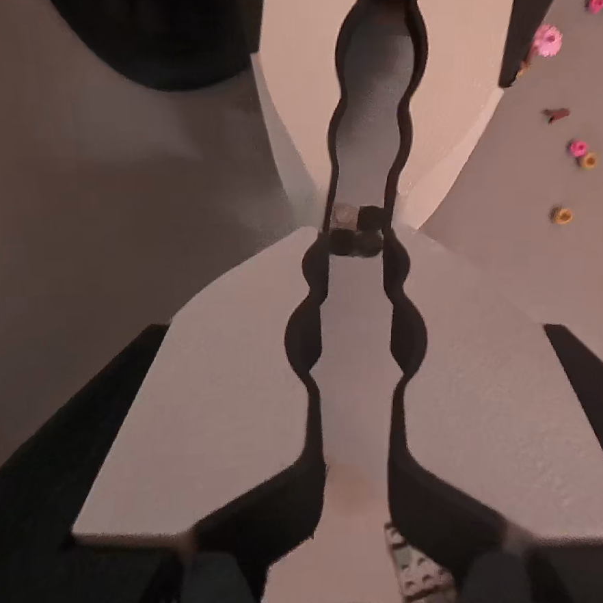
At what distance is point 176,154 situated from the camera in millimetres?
247

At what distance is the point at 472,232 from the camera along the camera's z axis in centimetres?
25.2

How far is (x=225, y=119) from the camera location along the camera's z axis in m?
0.247

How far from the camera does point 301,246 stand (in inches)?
4.60

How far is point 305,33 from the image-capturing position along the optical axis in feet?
0.474

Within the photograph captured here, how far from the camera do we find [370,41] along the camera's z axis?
0.810 feet

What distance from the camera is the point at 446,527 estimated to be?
0.070 meters

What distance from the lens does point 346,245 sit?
0.161 m

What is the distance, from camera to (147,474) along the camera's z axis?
7.4 cm
